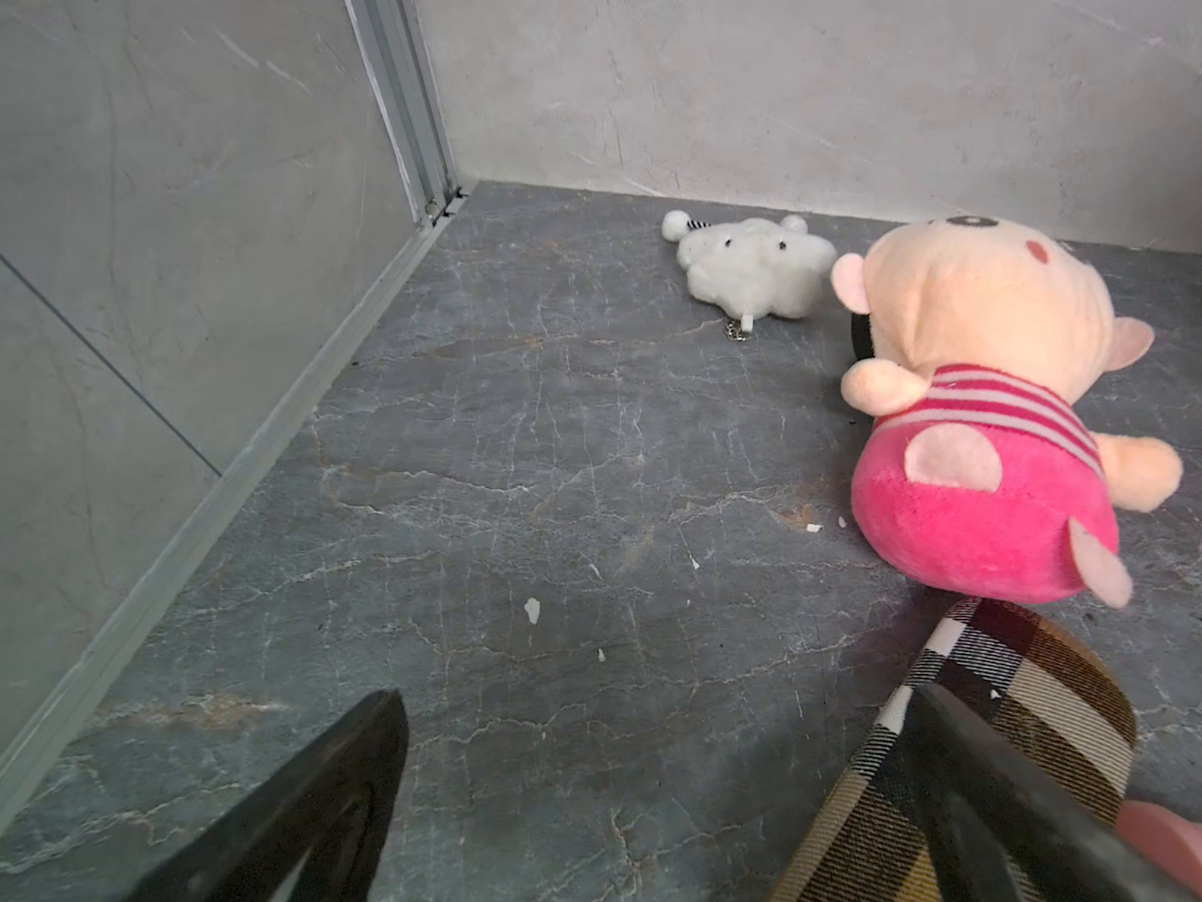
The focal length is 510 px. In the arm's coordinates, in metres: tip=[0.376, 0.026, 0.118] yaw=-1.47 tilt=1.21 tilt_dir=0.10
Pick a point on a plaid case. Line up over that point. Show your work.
Plaid case: at (998, 656)
Spot straight below the gripper: (651, 822)
Error right in the picture ≈ 0.116 m
Error up in the picture ≈ 0.038 m
Picture right, in the arm's axes = (cos(yaw), sin(yaw)) = (cos(-1.47), sin(-1.47)) = (0.101, -0.995)
Picture up, in the arm's axes = (-sin(yaw), cos(yaw)) = (0.995, 0.101)
Move = error right × picture right + error up × picture up = 0.116 × (0.101, -0.995) + 0.038 × (0.995, 0.101) = (0.050, -0.112) m
Goal = tip + move = (0.376, 0.026) + (0.050, -0.112) = (0.426, -0.086) m
Distance to move = √(0.050² + (-0.112)²) = 0.123 m
Already lined up (within 0.02 m)? 0.123 ≥ 0.02, so no
